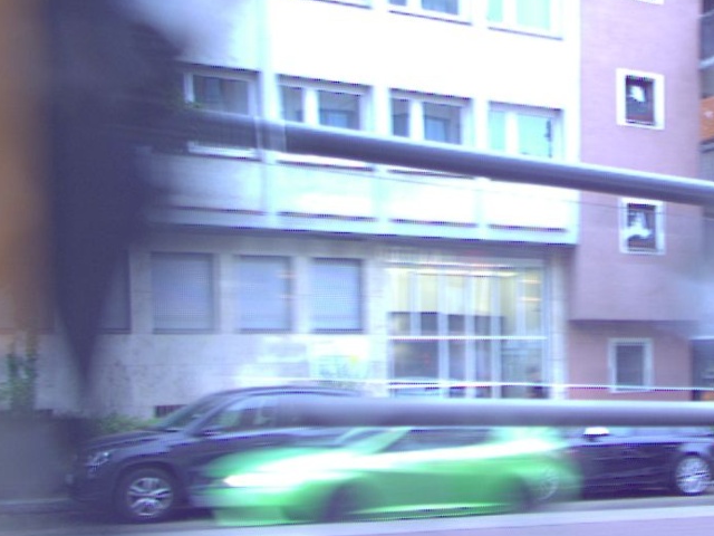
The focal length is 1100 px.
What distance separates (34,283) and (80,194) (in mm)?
170

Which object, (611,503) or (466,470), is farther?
(466,470)

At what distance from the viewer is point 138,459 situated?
5.68 ft

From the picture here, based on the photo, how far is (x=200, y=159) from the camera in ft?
5.99

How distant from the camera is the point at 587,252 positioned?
24.1m

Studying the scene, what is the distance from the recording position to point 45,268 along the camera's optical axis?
1.68 m

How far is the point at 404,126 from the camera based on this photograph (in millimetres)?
1916

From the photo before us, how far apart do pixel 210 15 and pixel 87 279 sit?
2.97 feet

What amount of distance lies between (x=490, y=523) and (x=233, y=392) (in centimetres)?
239

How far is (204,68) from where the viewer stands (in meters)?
2.08

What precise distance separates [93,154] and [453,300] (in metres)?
0.62

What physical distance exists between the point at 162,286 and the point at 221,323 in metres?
0.13

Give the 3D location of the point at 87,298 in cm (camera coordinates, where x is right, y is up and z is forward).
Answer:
(-35, -5, 155)

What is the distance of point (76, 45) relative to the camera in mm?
1586

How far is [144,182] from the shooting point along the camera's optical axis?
2.13 meters

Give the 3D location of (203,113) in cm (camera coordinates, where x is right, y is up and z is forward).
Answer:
(-25, 25, 199)

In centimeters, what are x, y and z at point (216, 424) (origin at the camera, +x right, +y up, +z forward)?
(-19, -22, 161)

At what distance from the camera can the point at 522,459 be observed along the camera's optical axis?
12.5 m

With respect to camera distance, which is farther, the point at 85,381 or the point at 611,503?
the point at 611,503

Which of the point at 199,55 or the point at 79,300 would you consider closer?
the point at 79,300

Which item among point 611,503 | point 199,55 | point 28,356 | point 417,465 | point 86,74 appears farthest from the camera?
point 417,465

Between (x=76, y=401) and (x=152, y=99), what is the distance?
0.52 m

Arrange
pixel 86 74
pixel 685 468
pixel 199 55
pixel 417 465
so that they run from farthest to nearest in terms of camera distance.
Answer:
pixel 685 468
pixel 417 465
pixel 199 55
pixel 86 74
